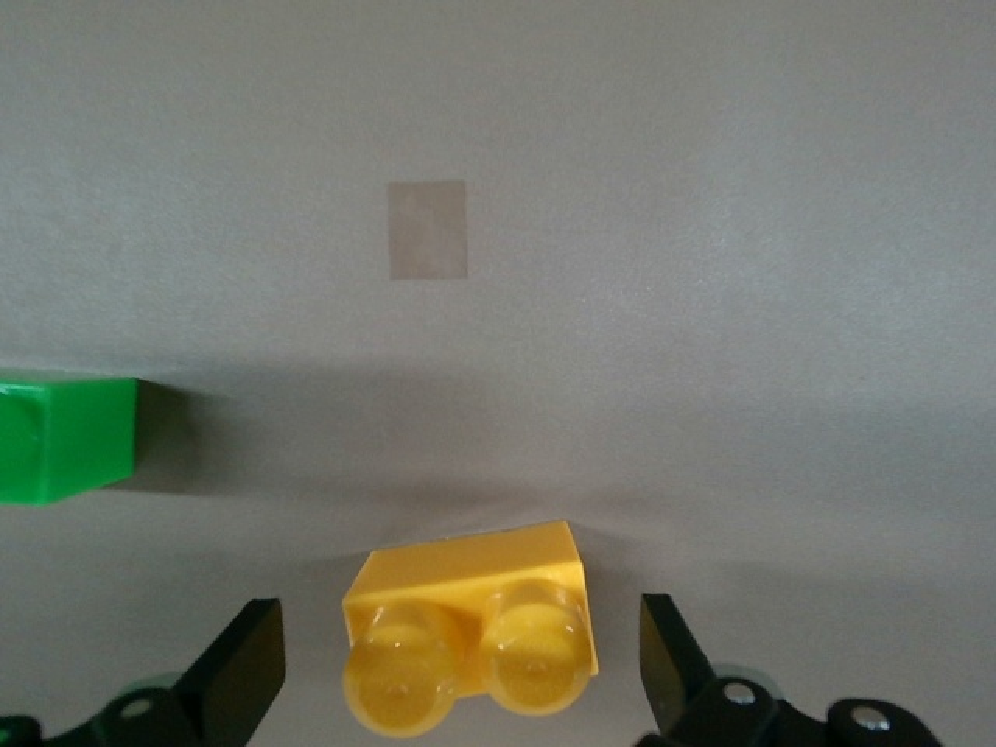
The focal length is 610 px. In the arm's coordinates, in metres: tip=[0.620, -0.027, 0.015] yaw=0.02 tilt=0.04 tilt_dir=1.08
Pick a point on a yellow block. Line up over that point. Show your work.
Yellow block: pixel (483, 613)
Going straight down, the gripper lands at: (465, 608)
Offset right in the image ≈ 0.005 m
Offset up in the image ≈ 0.004 m
Image right, in the arm's axes = (cos(yaw), sin(yaw)) = (cos(0.02), sin(0.02)) = (1.000, 0.020)
Image up, in the arm's axes = (-sin(yaw), cos(yaw)) = (-0.020, 1.000)
Move = offset right × image right + offset up × image up = 0.005 × (1.000, 0.020) + 0.004 × (-0.020, 1.000) = (0.005, 0.004) m
Target = tip + move = (0.620, -0.027) + (0.005, 0.004) = (0.625, -0.023) m
Length of the move = √(0.005² + 0.004²) = 0.006 m
Lined up already (within 0.02 m)? 0.006 < 0.02, so yes
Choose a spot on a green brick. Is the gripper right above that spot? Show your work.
Green brick: pixel (67, 427)
Going straight down, the gripper lands at: (465, 608)
Offset right in the image ≈ -0.101 m
Offset up in the image ≈ 0.053 m
Image right, in the arm's axes = (cos(yaw), sin(yaw)) = (cos(0.02), sin(0.02)) = (1.000, 0.020)
Image up, in the arm's axes = (-sin(yaw), cos(yaw)) = (-0.020, 1.000)
Move = offset right × image right + offset up × image up = -0.101 × (1.000, 0.020) + 0.053 × (-0.020, 1.000) = (-0.102, 0.051) m
Target = tip + move = (0.620, -0.027) + (-0.102, 0.051) = (0.518, 0.024) m
Length of the move = √((-0.102)² + 0.051²) = 0.114 m
Lined up (within 0.02 m)? 0.114 ≥ 0.02, so no
